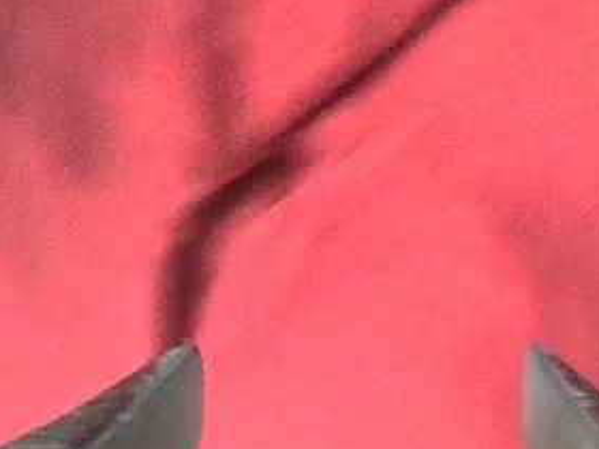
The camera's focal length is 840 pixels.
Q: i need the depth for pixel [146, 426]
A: about 4.7 inches
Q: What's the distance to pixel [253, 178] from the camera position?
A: about 8.9 inches
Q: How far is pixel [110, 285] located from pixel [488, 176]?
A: about 5.5 inches
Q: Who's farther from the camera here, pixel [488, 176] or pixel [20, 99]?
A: pixel [20, 99]
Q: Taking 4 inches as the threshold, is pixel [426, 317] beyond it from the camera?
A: yes
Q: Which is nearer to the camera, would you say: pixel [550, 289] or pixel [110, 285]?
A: pixel [550, 289]
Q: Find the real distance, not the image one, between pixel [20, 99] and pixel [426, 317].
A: about 6.2 inches
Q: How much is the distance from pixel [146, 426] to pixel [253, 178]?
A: about 4.5 inches
